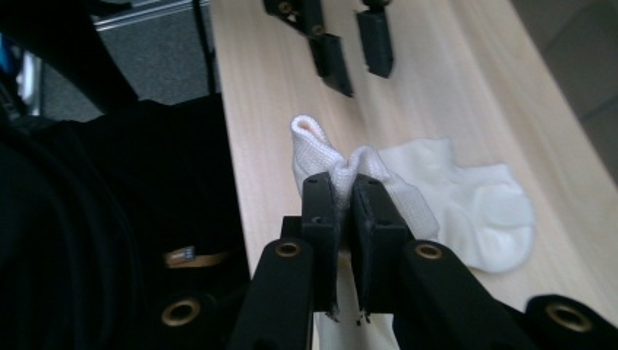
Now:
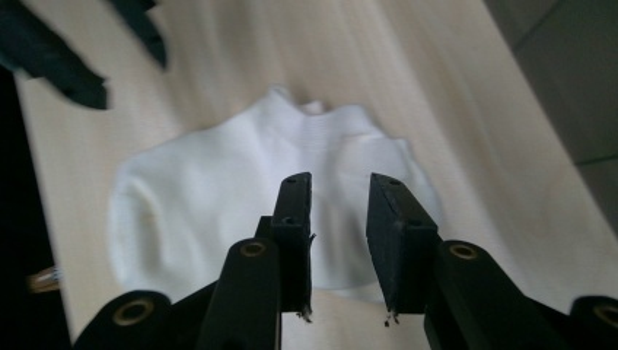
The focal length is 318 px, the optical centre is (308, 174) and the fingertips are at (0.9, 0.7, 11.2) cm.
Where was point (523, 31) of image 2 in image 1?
[590, 110]
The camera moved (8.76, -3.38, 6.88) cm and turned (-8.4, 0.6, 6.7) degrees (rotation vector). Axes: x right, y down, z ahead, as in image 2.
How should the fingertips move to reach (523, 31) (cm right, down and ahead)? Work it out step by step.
In image 1: (590, 110)
Lens distortion: small
Without the rotation = (590, 110) rotated by (8.4, -0.6, -6.7) degrees = (585, 26)
Parallax in x = 585 - 523 = 62 px
Pixels from centre = 585 - 308 = 277 px
Depth = (focal length · move right - pixels from centre · move ahead) / parallax = (318 · 8.76 - 277 · 6.88) / 62 = (2785.68 - 1905.76) / 62 = 879.92 / 62 = 14.2 cm
Right of the camera ≈ 9.7 cm
Down from the camera ≈ -6.5 cm
From the fingertips = (right, down, depth) - fingertips = (9.7, -6.5, 14.2) - (0.9, 0.7, 11.2) = (8.8, -7.2, 3.0) cm
Would the fingertips close on that exact spot? no
